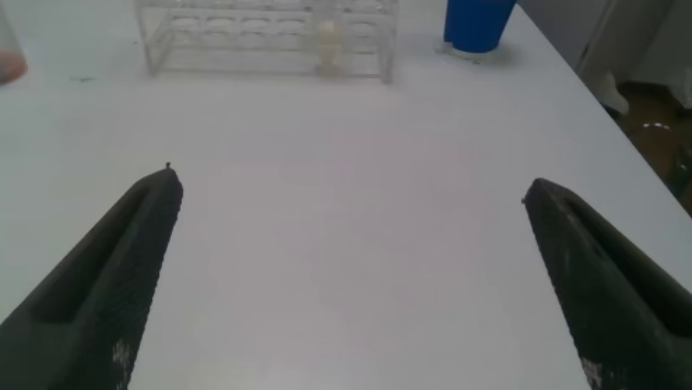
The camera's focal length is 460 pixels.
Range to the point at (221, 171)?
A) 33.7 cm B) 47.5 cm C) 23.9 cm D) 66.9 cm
A) 33.7 cm
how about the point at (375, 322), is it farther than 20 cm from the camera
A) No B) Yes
B) Yes
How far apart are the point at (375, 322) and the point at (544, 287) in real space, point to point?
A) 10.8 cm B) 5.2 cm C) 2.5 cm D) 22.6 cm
A) 10.8 cm
